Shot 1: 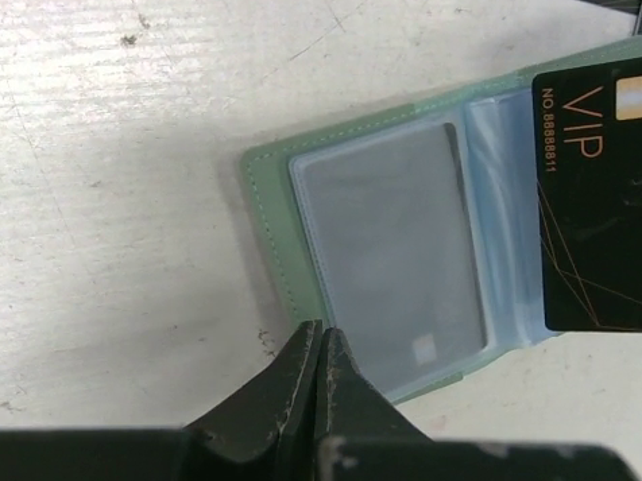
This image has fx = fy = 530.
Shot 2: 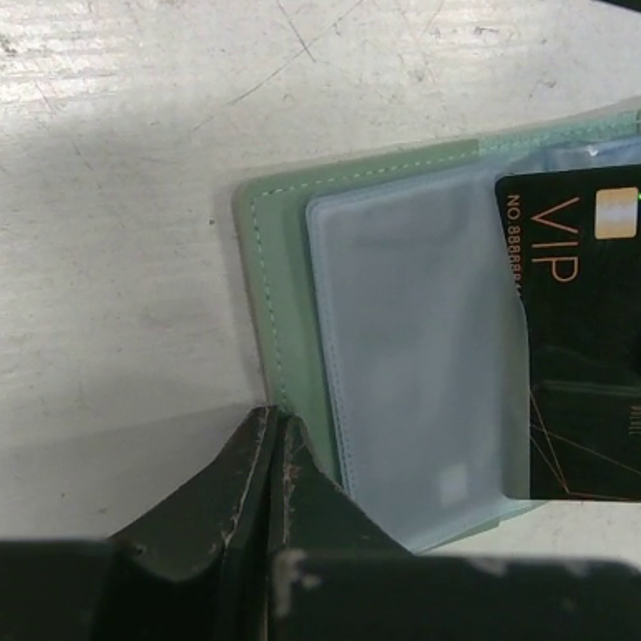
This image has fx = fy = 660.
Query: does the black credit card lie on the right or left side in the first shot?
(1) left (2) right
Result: 2
